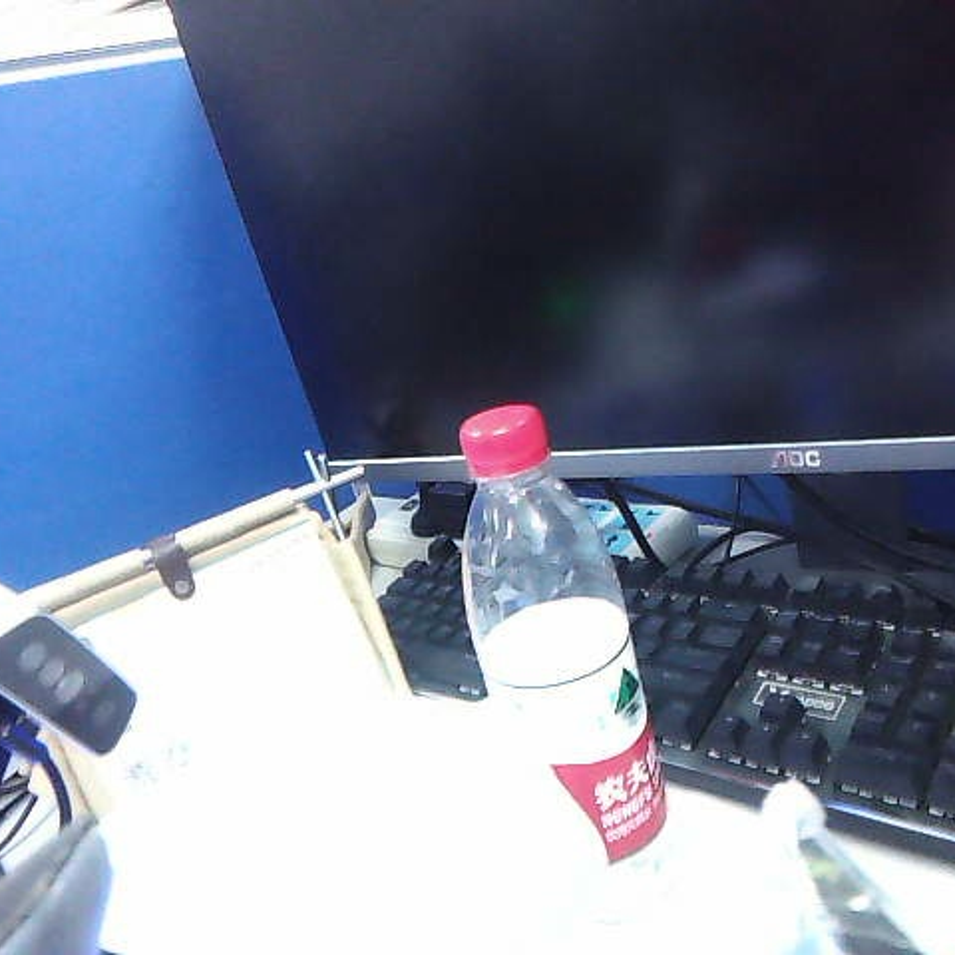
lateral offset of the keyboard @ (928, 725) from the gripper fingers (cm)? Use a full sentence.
The side-to-side move that centers the gripper on the keyboard @ (928, 725) is 17.8 centimetres right.

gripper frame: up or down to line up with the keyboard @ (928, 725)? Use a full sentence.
In gripper coordinates, the vertical direction toward the keyboard @ (928, 725) is down.

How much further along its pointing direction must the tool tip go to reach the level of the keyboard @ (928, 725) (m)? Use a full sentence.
Along the gripper's pointing direction, the keyboard @ (928, 725) lies ahead of the fingertips by 0.217 metres.

